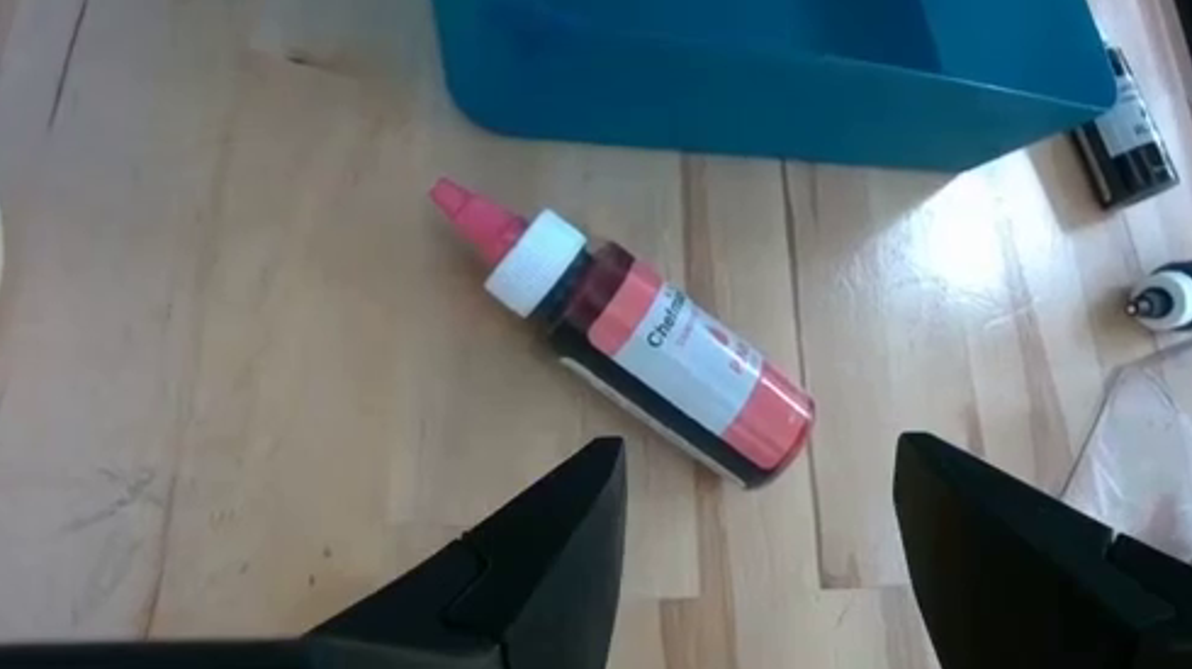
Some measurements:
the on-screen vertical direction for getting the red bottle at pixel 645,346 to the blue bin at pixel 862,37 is up
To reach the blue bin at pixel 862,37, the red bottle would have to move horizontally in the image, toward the right.
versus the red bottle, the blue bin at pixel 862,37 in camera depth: farther
